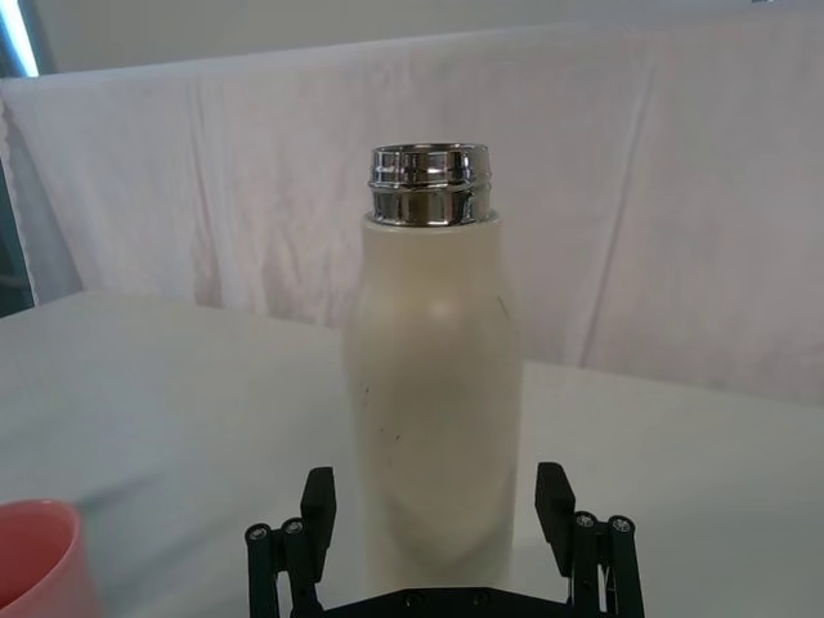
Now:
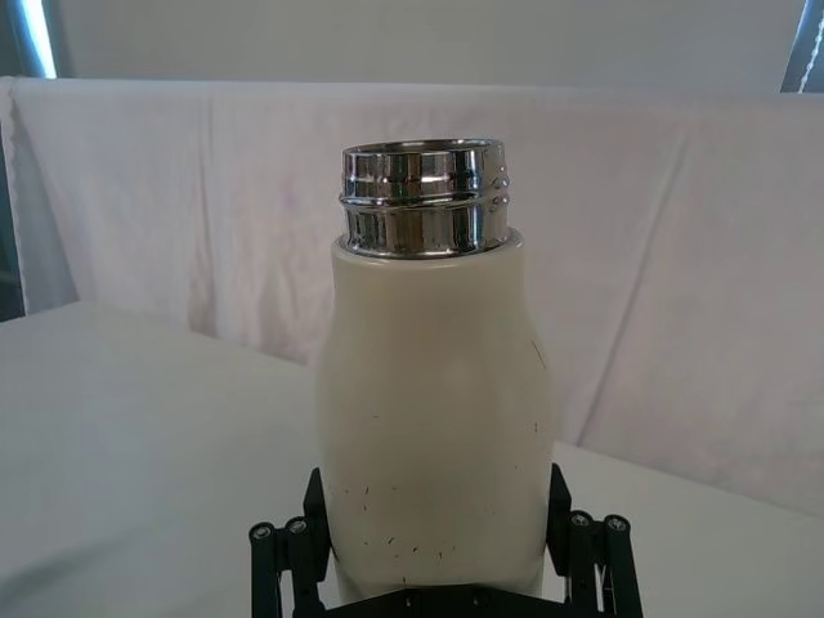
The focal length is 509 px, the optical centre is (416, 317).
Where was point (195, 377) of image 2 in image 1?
[209, 342]
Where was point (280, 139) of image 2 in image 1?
[268, 109]
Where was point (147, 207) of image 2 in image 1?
[145, 192]
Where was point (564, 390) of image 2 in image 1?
[560, 319]
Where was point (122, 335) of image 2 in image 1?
[135, 314]
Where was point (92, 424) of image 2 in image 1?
[118, 386]
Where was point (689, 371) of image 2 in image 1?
[675, 285]
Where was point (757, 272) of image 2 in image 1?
[730, 181]
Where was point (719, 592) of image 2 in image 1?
[713, 467]
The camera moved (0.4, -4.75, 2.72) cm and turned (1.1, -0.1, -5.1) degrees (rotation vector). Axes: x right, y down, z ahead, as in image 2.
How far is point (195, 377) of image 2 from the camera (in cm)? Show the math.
In image 1: (209, 342)
Lens distortion: small
Corrected for the turn = (209, 342) rotated by (-1.1, 0.1, 5.1) degrees = (208, 333)
Shift in y = 333 - 377 = -44 px
Pixels from centre = 333 - 317 = 16 px
Depth = (focal length * move down - pixels from centre * move ahead) / shift = (509 * (-4.75) - 16 * 2.72) / (-44) = (-2417.75 - 43.52) / (-44) = -2461.27 / (-44) = 55.9 cm
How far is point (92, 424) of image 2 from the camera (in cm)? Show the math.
In image 1: (118, 386)
Lens distortion: small
Corrected for the turn = (118, 386) rotated by (-1.1, 0.1, 5.1) degrees = (113, 369)
Shift in y = 369 - 424 = -55 px
Pixels from centre = 369 - 317 = 52 px
Depth = (focal length * move down - pixels from centre * move ahead) / shift = (509 * (-4.75) - 52 * 2.72) / (-55) = (-2417.75 - 141.44) / (-55) = -2559.19 / (-55) = 46.5 cm
